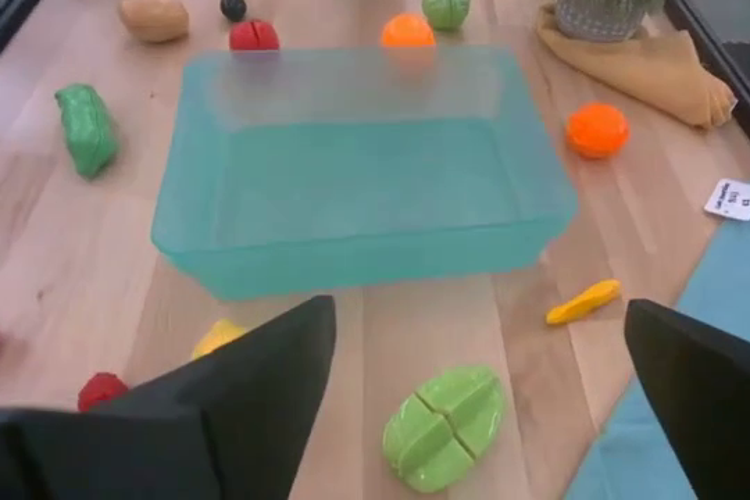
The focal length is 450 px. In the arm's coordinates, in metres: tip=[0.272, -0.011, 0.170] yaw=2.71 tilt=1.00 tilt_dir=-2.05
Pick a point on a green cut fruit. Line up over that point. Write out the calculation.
Green cut fruit: at (445, 424)
Where the gripper would land: (441, 457)
Offset right in the image: about 0.002 m
Offset up in the image: about 0.015 m
Image right, in the arm's axes = (cos(yaw), sin(yaw)) = (cos(2.71), sin(2.71)) = (-0.908, 0.418)
Image up, in the arm's axes = (-sin(yaw), cos(yaw)) = (-0.418, -0.908)
Move = offset right * image right + offset up * image up = 0.002 * (-0.908, 0.418) + 0.015 * (-0.418, -0.908) = (-0.008, -0.013) m
New position = tip + move = (0.272, -0.011) + (-0.008, -0.013) = (0.264, -0.024) m
Length of the move = sqrt((-0.008)^2 + (-0.013)^2) = 0.015 m
Lined up already (within 0.02 m)? 0.015 < 0.02, so yes
